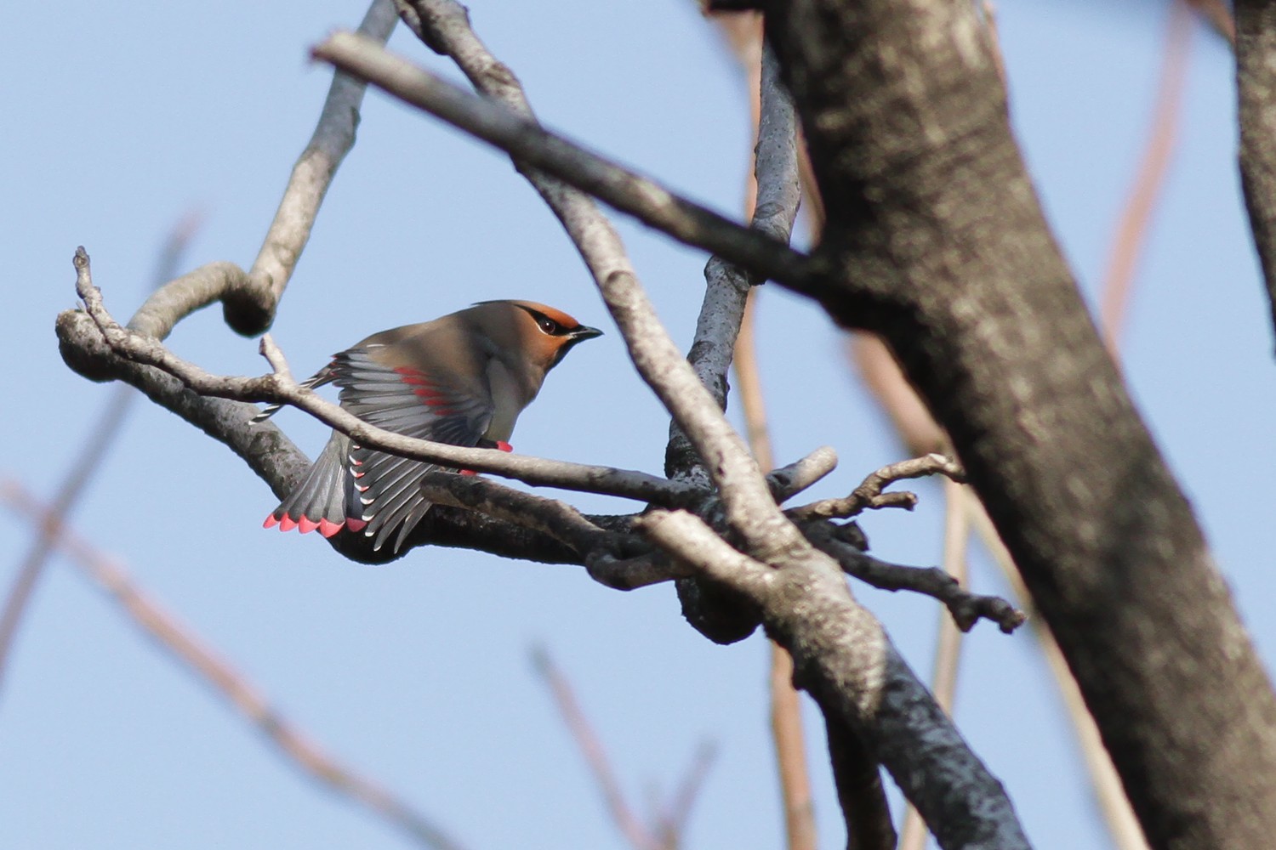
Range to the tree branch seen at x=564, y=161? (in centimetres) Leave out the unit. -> 84.1
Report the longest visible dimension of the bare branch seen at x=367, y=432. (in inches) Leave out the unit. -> 11.0
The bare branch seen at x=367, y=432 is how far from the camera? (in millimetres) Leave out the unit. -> 1015
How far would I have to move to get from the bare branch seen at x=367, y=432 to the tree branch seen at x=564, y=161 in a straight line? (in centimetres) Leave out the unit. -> 22.0
